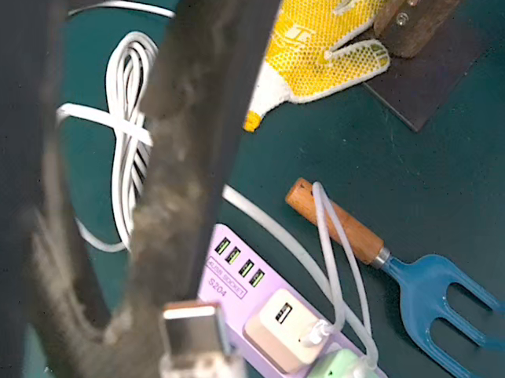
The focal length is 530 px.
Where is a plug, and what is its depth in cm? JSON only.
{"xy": [287, 332], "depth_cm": 35.4}
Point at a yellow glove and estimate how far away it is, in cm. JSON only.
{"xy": [329, 5], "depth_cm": 51.2}
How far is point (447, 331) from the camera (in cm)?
41.3
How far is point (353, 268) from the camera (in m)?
0.412
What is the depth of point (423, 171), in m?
0.470
